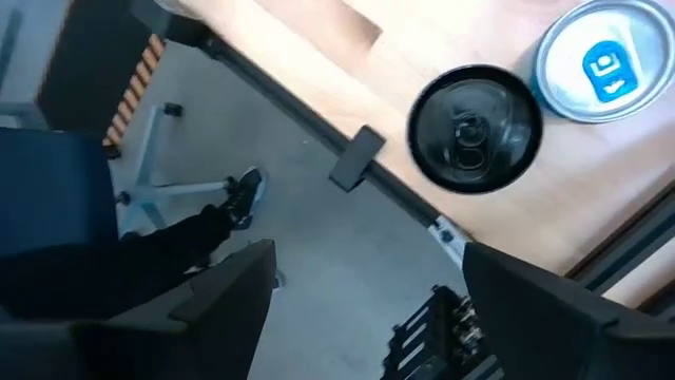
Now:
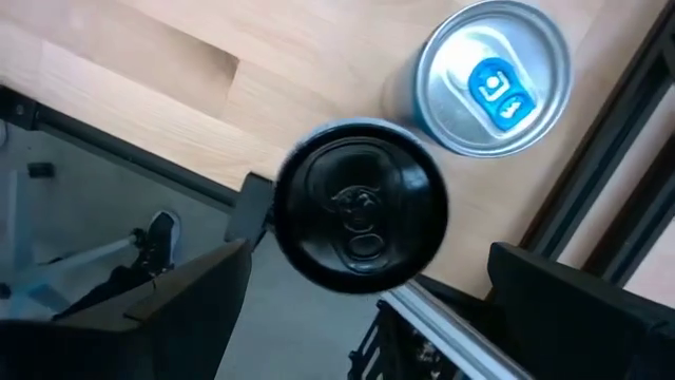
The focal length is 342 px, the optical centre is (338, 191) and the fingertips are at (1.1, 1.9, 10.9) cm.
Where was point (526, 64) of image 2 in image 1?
[639, 50]
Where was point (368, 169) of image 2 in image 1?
[485, 105]
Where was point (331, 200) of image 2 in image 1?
[453, 118]
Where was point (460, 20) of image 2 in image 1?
[586, 9]
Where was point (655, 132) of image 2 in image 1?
out of view
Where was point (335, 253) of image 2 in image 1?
[445, 158]
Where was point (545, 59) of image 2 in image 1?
[659, 47]
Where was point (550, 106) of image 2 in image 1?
[653, 88]
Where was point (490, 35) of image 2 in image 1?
[611, 23]
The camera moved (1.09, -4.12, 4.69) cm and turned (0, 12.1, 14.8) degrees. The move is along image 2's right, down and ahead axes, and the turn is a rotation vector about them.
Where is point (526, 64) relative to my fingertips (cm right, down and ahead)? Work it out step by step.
In image 1: (639, 50)
Lens distortion: small
With the camera's turn undone = (639, 50) rotated by (0, -12.1, -14.8) degrees = (493, 14)
Parallax in y = 14 - 64 = -50 px
Pixels from centre = 14 - 191 = -177 px
Depth = (focal length * move down - pixels from centre * move ahead) / parallax = (342 * (-4.12) - (-177) * 4.69) / (-50) = (-1409.04 - (-830.13)) / (-50) = -578.91 / (-50) = 11.6 cm
Right of the camera = (x - centre x) * depth / focal length = (526 - 338) * 11.6 / 342 = 6.4 cm
Down from the camera = (y - centre y) * depth / focal length = (64 - 191) * 11.6 / 342 = -4.3 cm
Offset = (right, down, depth) - fingertips = (6.4, -4.3, 11.6) - (1.1, 1.9, 10.9) = (5.3, -6.2, 0.7) cm
Would closing now pinch that exact spot? no
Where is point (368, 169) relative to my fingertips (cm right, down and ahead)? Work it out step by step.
In image 1: (485, 105)
Lens distortion: small
With the camera's turn undone = (485, 105) rotated by (0, -12.1, -14.8) degrees = (382, 86)
Parallax in y = 86 - 169 = -83 px
Pixels from centre = 86 - 191 = -105 px
Depth = (focal length * move down - pixels from centre * move ahead) / parallax = (342 * (-4.12) - (-105) * 4.69) / (-83) = (-1409.04 - (-492.45)) / (-83) = -916.59 / (-83) = 11.0 cm
Right of the camera = (x - centre x) * depth / focal length = (368 - 338) * 11.0 / 342 = 1.0 cm
Down from the camera = (y - centre y) * depth / focal length = (169 - 191) * 11.0 / 342 = -0.7 cm
Offset = (right, down, depth) - fingertips = (1.0, -0.7, 11.0) - (1.1, 1.9, 10.9) = (-0.1, -2.6, 0.1) cm
Would closing now pinch that exact spot? no
